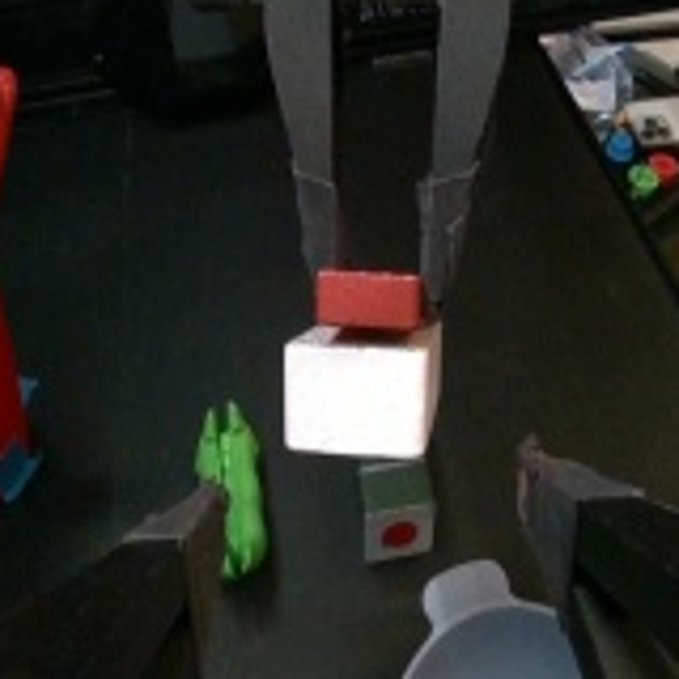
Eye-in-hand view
The small cube seen at x=392, y=511 is at a depth of 33.2 centimetres.
From the camera's viewpoint, the closer of the point at x=205, y=193 and the point at x=642, y=103 is the point at x=205, y=193.
In this image, the depth of the point at x=541, y=311 is roughly 44.7 centimetres.
The vector from the point at x=541, y=311 to the small cube seen at x=392, y=511 has a length of 17.7 centimetres.
From the lens, the point at x=354, y=515 is about 36.8 centimetres away.
The point at x=630, y=451 is at a depth of 38.4 centimetres.
From where the picture was taken, the point at x=515, y=201 is about 51.1 centimetres away.
